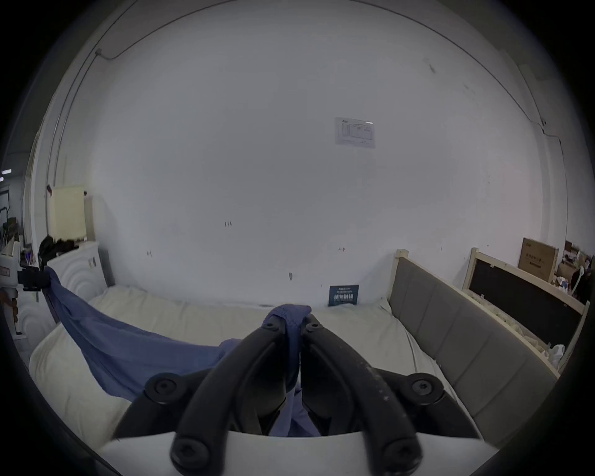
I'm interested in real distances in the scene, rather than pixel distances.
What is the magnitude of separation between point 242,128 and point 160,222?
0.750 meters

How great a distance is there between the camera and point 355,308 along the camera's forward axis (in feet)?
2.991

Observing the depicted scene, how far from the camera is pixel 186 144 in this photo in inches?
31.34

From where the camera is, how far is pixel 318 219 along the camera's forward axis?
899mm

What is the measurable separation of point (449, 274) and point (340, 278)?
0.901 metres

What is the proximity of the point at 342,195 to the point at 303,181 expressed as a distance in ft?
0.703

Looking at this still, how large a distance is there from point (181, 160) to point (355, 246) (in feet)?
3.661

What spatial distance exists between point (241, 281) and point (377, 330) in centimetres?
76.7

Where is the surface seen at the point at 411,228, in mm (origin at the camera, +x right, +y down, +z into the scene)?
(681, -59, 914)

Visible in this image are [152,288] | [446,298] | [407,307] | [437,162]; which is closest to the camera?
[446,298]

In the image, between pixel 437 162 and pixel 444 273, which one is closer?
pixel 437 162

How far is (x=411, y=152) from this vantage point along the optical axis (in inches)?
32.29

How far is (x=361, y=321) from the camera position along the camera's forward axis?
0.782 metres

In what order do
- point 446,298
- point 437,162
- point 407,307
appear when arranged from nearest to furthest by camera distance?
point 446,298, point 407,307, point 437,162

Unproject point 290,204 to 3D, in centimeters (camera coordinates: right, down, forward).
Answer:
(-3.8, -17.1, 88.3)

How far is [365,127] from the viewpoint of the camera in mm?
796

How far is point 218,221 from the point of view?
2.926ft

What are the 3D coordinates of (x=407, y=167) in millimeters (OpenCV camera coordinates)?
(638, -412, 841)

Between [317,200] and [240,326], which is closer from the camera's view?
[240,326]

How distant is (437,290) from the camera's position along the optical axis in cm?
51.8

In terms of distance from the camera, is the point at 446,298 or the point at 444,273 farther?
the point at 444,273

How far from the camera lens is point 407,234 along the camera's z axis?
36.28 inches

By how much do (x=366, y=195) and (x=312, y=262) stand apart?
46.6 centimetres
